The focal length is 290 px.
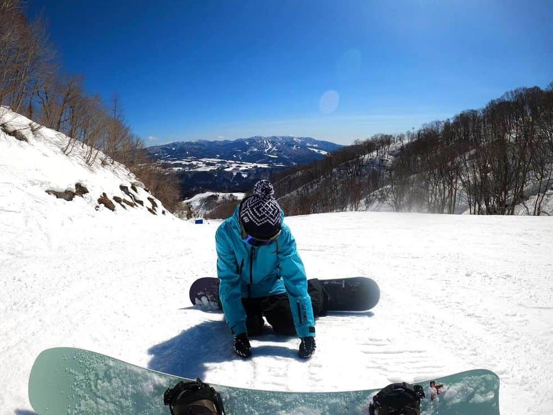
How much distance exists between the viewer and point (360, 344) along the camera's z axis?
7.67 ft

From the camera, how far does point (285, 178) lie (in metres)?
77.3

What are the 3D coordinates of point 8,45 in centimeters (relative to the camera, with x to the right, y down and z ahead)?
(-901, -545, 965)

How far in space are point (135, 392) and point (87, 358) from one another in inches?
16.9

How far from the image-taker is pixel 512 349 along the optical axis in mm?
2235

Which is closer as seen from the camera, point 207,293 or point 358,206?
point 207,293

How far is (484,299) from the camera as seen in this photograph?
3255mm

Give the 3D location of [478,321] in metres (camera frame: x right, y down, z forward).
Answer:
(1.86, 1.05, 2.74)

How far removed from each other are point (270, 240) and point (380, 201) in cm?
4362

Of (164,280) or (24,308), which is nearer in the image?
(24,308)

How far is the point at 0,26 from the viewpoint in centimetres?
857

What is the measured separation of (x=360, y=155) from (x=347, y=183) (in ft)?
77.3

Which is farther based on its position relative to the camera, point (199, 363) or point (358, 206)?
point (358, 206)

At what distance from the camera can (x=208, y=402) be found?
1.43 m

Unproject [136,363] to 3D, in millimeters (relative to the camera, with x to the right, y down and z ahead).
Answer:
(-1019, 1132, 2069)

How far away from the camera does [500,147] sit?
2589 centimetres

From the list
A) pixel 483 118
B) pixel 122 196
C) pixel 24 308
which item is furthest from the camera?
pixel 483 118

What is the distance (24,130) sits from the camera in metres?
9.93

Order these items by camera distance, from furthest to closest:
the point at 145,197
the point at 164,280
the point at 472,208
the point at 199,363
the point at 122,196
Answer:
the point at 472,208 > the point at 145,197 > the point at 122,196 > the point at 164,280 > the point at 199,363

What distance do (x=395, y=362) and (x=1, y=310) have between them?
12.0ft

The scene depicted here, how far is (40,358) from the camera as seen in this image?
171cm

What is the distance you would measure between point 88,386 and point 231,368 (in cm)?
86

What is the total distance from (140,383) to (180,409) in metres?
0.42
